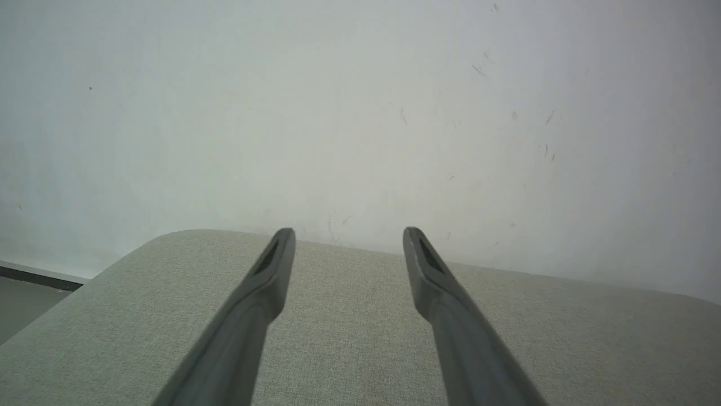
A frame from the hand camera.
<question>Need the farther of the spot at pixel (x=485, y=269) and the spot at pixel (x=73, y=232) from the camera.
Options: the spot at pixel (x=73, y=232) | the spot at pixel (x=485, y=269)</question>
<answer>the spot at pixel (x=73, y=232)</answer>
<question>Can you estimate how far the spot at pixel (x=553, y=380) is from the spot at pixel (x=178, y=136)?
Options: 0.395 m | 0.219 m | 0.122 m | 0.710 m</question>
<answer>0.710 m</answer>
<question>What's the depth to the spot at pixel (x=504, y=195)?
Options: 0.552 m | 2.148 m | 1.089 m | 4.238 m</question>
<answer>0.552 m</answer>
<question>Does the camera see the spot at pixel (x=553, y=380) from a shorter distance than the spot at pixel (x=204, y=138)?
Options: Yes | No</question>
<answer>Yes</answer>
<question>Work out how far the spot at pixel (x=178, y=136) is from the camera's viewpoint.
Options: 0.568 m | 0.987 m</question>
<answer>0.568 m</answer>
<question>i need the depth for the spot at pixel (x=201, y=85)
Options: 0.121 m | 0.058 m | 0.252 m | 0.524 m</question>
<answer>0.524 m</answer>
<question>Straight-line distance, the spot at pixel (x=201, y=85) to the spot at pixel (x=504, y=195)?
Options: 0.629 m | 1.362 m</question>
<answer>0.629 m</answer>
